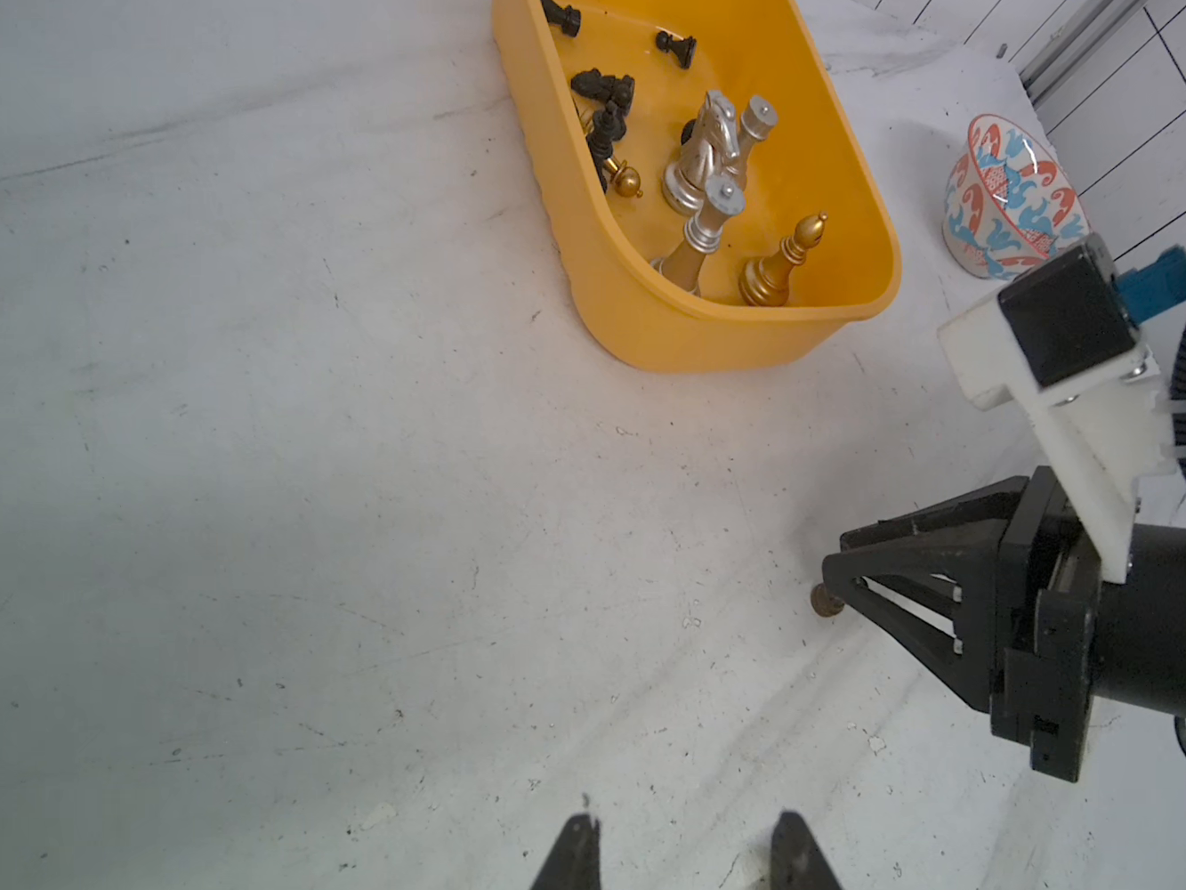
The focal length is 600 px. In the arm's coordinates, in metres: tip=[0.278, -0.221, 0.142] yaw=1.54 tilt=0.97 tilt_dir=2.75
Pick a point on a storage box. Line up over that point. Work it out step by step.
Storage box: at (666, 324)
Going straight down, the gripper lands at: (495, 808)
Offset right in the image ≈ 0.037 m
Offset up in the image ≈ 0.162 m
Image right, in the arm's axes = (cos(yaw), sin(yaw)) = (cos(1.54), sin(1.54)) = (0.031, 1.000)
Image up, in the arm's axes = (-sin(yaw), cos(yaw)) = (-1.000, 0.031)
Move = offset right × image right + offset up × image up = 0.037 × (0.031, 1.000) + 0.162 × (-1.000, 0.031) = (-0.161, 0.042) m
New position = tip + move = (0.278, -0.221) + (-0.161, 0.042) = (0.117, -0.179) m
Length of the move = √((-0.161)² + 0.042²) = 0.166 m
Lined up before moving (within 0.02 m)? 0.166 ≥ 0.02, so no
